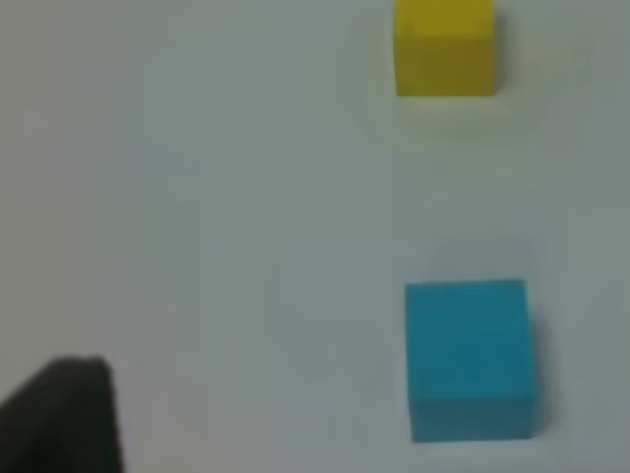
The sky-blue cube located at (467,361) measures 40 mm across.
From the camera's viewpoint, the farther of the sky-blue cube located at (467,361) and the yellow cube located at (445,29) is the yellow cube.
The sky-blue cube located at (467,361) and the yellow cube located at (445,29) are 141 mm apart.
